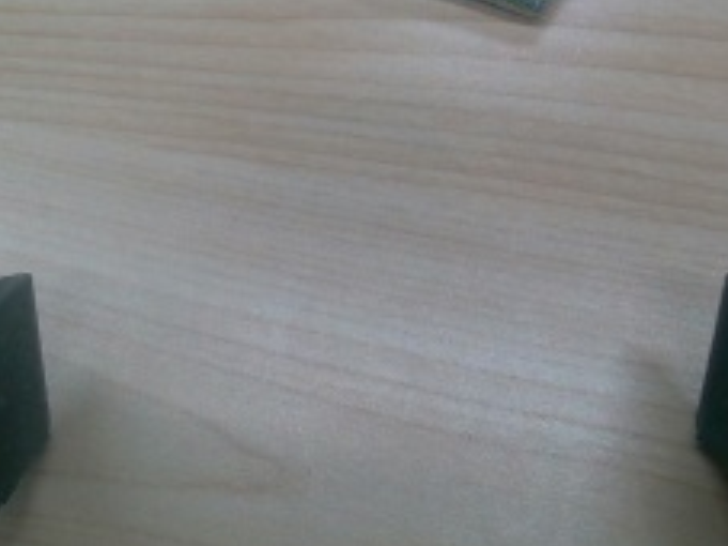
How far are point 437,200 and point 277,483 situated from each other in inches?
2.02

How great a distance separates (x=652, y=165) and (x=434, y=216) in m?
0.039

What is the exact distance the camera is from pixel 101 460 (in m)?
0.095

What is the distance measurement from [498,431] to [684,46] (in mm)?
84

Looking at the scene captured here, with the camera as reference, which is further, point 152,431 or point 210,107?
point 210,107

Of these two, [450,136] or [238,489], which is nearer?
[238,489]

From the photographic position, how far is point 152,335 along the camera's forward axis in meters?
0.103

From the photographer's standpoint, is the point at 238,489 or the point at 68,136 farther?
the point at 68,136

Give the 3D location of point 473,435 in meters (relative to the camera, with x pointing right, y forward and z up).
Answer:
(0.015, 0.099, -0.023)

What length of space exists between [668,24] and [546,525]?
0.318 feet

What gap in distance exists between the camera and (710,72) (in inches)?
5.15

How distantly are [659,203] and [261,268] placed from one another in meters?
0.066

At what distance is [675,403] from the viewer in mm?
103

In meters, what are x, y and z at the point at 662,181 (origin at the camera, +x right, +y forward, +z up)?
(0.050, 0.120, 0.015)

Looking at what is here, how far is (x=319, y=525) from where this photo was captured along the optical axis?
0.093m

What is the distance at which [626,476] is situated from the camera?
3.86 inches

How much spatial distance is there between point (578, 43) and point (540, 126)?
0.073ft

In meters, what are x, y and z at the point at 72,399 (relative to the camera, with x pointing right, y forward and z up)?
(-0.042, 0.098, -0.018)

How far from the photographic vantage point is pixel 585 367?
10.5 centimetres

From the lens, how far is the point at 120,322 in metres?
0.104

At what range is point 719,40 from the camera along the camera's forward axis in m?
0.135
